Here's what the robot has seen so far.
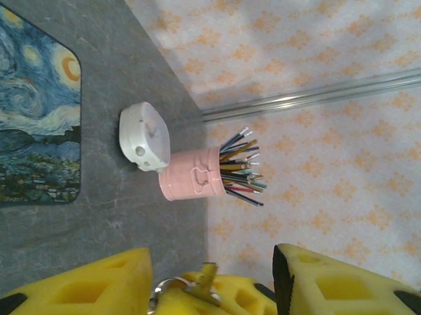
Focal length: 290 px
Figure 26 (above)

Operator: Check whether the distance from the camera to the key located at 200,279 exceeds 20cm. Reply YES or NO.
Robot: NO
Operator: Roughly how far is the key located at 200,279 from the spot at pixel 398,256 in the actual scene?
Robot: ~66.4cm
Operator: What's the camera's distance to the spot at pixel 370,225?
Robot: ~65.3cm
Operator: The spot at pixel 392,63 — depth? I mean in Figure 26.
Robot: ~70.0cm
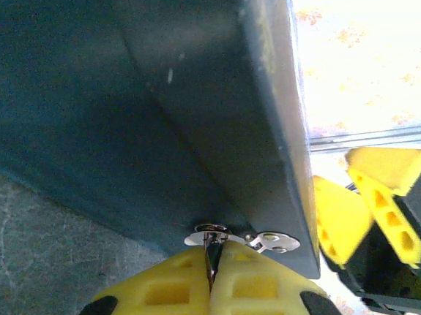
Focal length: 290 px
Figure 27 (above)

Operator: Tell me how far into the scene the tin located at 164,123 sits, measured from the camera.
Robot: ~5.1cm
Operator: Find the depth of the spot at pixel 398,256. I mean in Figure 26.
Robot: ~61.6cm
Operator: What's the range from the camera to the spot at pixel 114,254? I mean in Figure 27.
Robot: ~11.4cm
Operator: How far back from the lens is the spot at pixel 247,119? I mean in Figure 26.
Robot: ~85.3cm
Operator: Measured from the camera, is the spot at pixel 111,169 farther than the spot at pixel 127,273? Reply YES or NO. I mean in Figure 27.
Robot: NO
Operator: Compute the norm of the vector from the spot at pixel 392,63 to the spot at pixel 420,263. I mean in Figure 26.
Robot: ~46.6cm
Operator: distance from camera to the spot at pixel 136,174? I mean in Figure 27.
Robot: ~6.9cm
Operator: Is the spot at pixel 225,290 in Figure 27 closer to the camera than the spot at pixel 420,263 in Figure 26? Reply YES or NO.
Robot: YES
